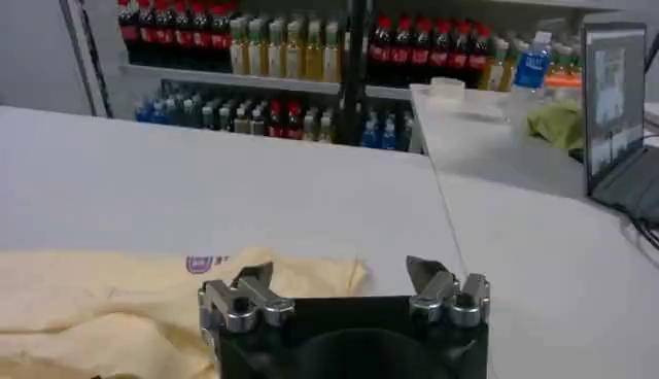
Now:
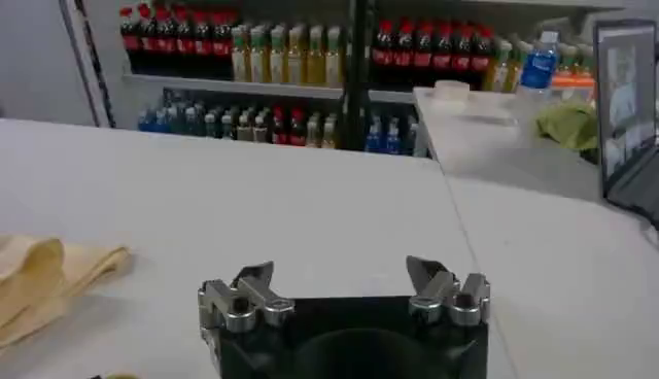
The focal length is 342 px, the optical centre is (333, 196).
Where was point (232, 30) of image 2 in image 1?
[230, 22]
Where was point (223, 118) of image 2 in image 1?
[221, 111]
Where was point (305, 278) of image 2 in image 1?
[297, 267]
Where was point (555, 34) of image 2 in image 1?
[549, 34]
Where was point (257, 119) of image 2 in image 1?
[255, 113]
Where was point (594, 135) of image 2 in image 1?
[581, 135]
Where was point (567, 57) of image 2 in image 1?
[563, 57]
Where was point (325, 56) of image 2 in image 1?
[323, 50]
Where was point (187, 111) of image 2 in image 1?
[185, 103]
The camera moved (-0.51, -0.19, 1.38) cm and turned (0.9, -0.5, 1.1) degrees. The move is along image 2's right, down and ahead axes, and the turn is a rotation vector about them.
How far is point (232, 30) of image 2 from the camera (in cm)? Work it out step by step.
Match in image 1: (230, 22)
Lens distortion: small
Corrected for the turn = (230, 22) rotated by (-0.9, 0.5, -1.1) degrees = (231, 31)
Disparity in x = 231 - 232 = -1 px, too small to triangulate
Estimated depth ≈ 126.1 cm
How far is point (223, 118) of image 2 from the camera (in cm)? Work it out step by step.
Match in image 1: (221, 111)
Lens distortion: small
Corrected for the turn = (221, 111) rotated by (-0.9, 0.5, -1.1) degrees = (223, 119)
Disparity in y = 119 - 118 = 1 px, too small to triangulate
Estimated depth ≈ 140.2 cm
